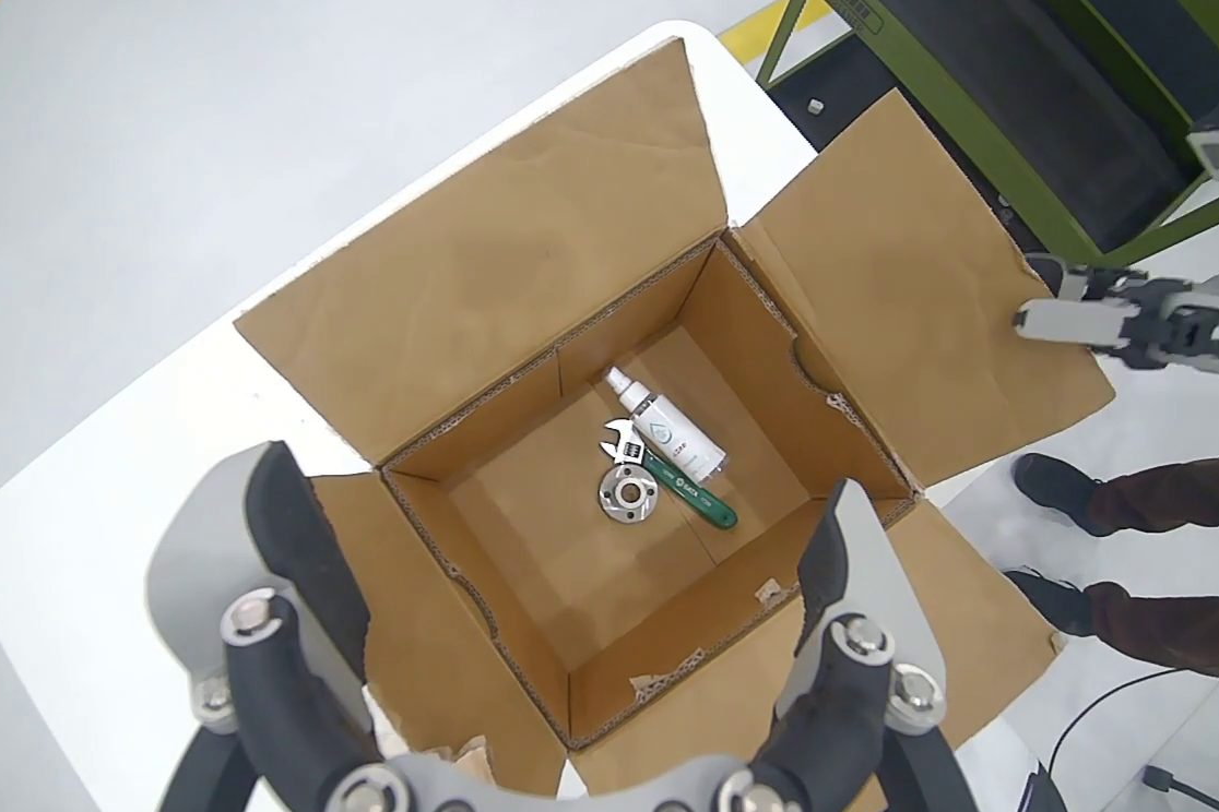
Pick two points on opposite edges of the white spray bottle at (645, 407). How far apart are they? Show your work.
Actual size ≈ 13.8 cm
Edges: (608, 372), (714, 473)
Size in pixels = √((714 - 608)² + (473 - 372)²) = 146 px
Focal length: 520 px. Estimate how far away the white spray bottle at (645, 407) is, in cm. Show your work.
Depth = focal length × actual size / size in pixels = 520 × 13.8 / 146 = 49.2 cm
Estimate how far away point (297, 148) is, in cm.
123.0
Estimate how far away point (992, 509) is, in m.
1.192
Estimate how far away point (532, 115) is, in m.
0.556
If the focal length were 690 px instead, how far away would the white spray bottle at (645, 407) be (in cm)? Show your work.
Depth = focal length × actual size / size in pixels = 690 × 13.8 / 146 = 65.2 cm
